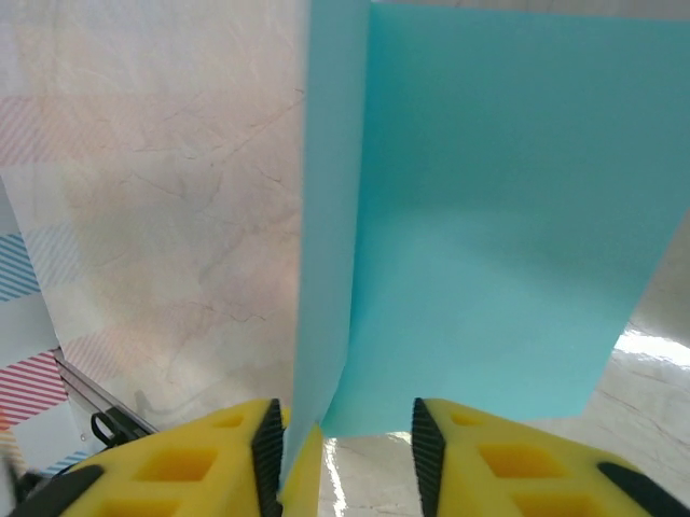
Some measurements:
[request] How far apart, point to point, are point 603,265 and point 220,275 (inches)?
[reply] 7.3 in.
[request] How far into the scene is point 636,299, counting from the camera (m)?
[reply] 0.106 m.
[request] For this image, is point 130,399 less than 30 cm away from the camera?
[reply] No.
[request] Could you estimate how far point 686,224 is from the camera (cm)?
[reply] 9.5 cm.
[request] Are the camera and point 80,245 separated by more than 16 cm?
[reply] Yes.
